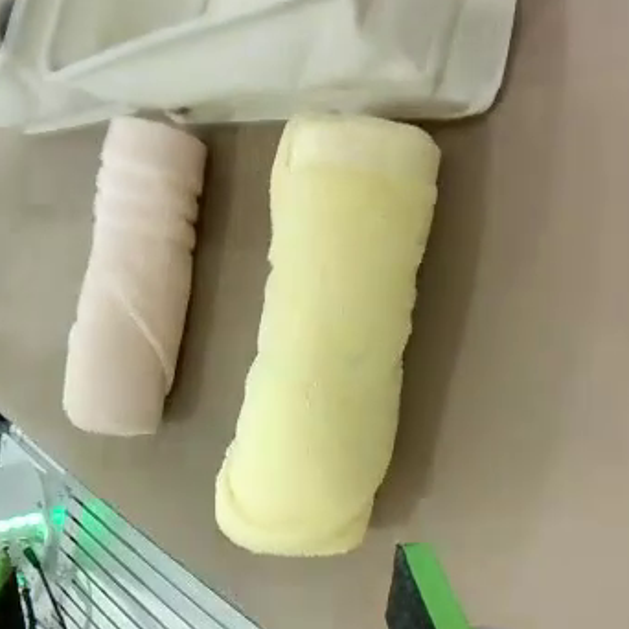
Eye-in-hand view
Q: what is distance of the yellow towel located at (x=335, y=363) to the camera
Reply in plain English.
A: The yellow towel located at (x=335, y=363) appears at a camera distance of 298 millimetres.
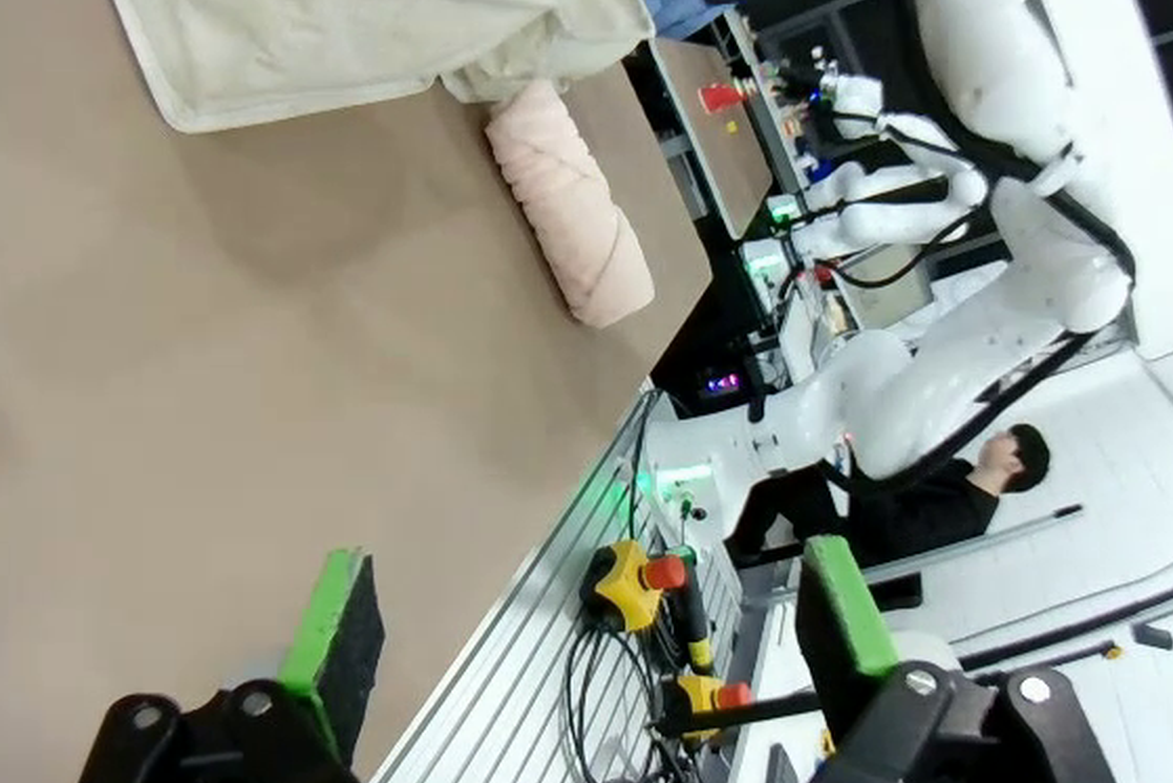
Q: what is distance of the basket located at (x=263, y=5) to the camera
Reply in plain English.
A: The basket located at (x=263, y=5) appears at a camera distance of 300 millimetres.
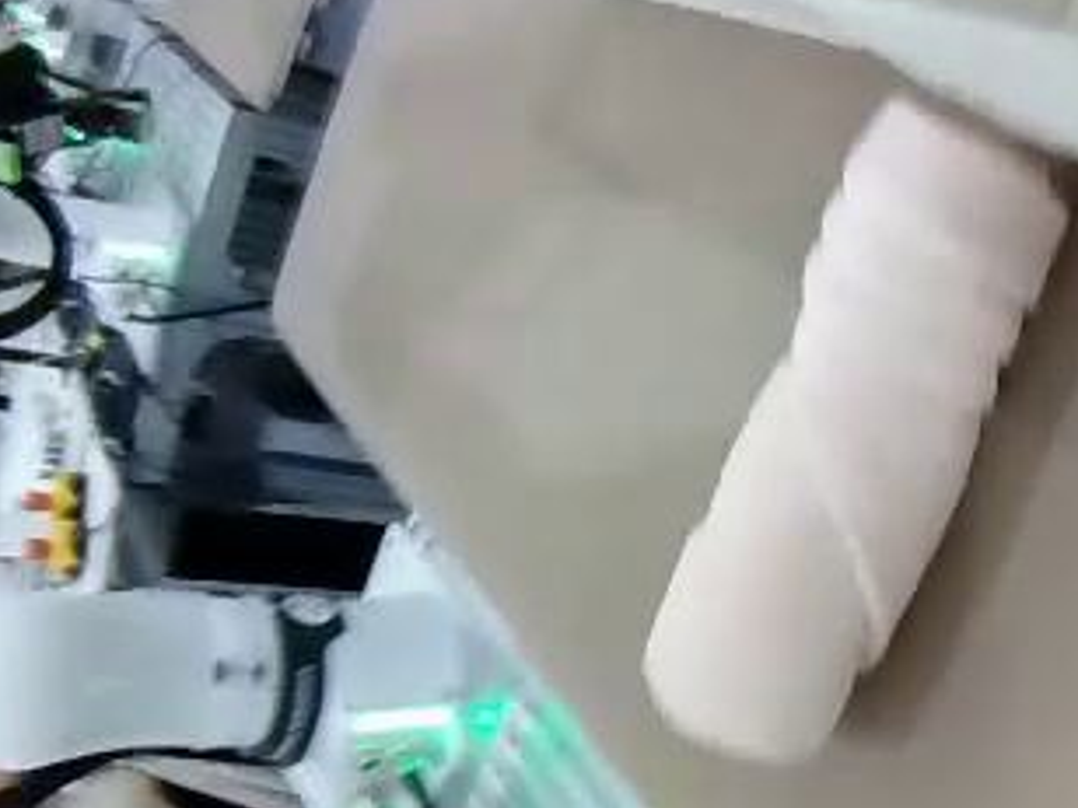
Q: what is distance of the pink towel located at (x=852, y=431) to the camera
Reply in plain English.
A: The pink towel located at (x=852, y=431) appears at a camera distance of 380 millimetres.
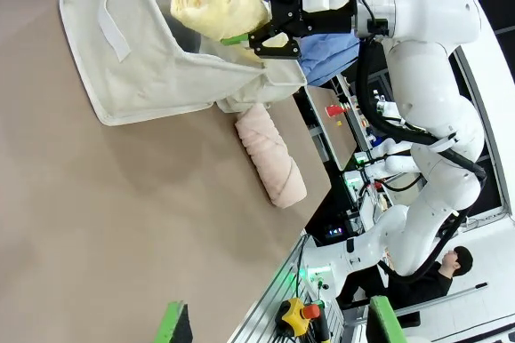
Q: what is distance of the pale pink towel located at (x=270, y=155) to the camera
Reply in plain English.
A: The pale pink towel located at (x=270, y=155) appears at a camera distance of 625 millimetres.
